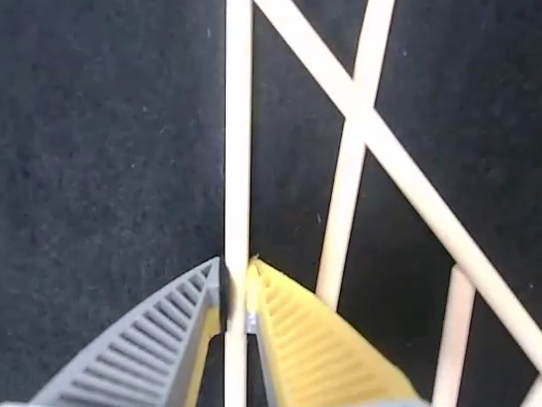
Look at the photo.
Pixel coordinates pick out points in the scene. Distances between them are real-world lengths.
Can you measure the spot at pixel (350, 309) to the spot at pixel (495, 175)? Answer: Approx. 5.7 centimeters
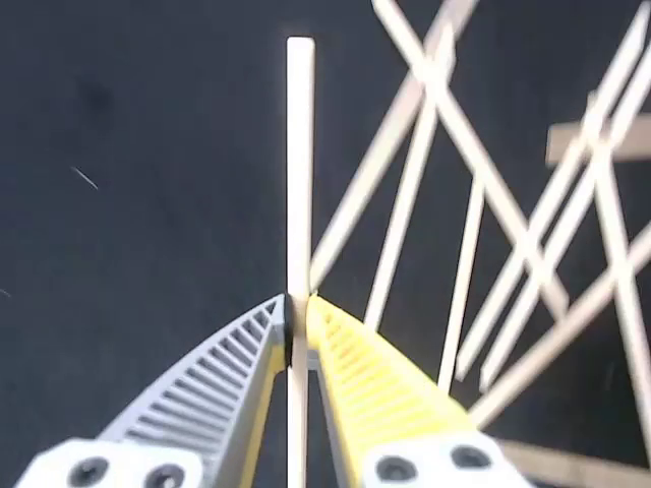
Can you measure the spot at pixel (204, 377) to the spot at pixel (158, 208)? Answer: Approx. 18.6 centimeters
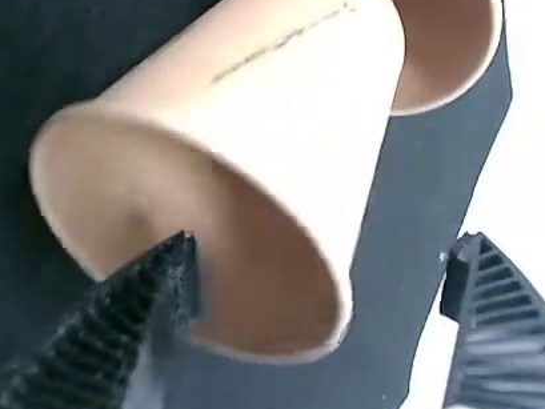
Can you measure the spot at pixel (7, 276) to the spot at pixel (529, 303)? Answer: Approx. 11.7 centimeters
